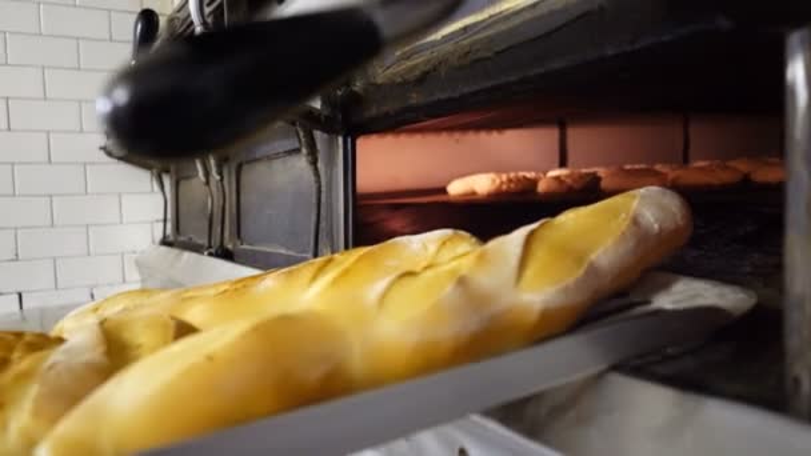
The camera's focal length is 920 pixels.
### What's your best estimate of how long the white subway tile seen at 44,115 is? Round it.
It's 15 centimetres long.

### How far away does the golden baguette seen at 288,286 sit from the point where this was shot? Round it.
The camera is 73 centimetres from the golden baguette seen at 288,286.

